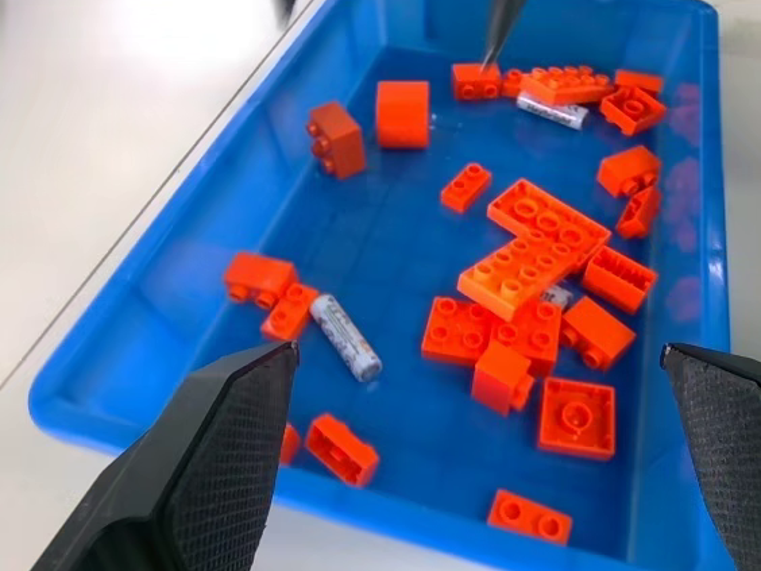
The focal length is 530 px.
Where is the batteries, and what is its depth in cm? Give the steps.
Position in the image: (344, 335)
Opposite edges: (317, 298), (375, 378)
Span in the image = √((375 - 317)² + (378 - 298)²) = 99 px
Real span ≈ 4.7 cm
Depth = focal length · real span / span in the image = 530 · 4.7 / 99 = 25.2 cm
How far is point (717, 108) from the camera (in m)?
0.266
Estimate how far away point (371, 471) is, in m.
0.211
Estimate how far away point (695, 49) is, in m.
0.305
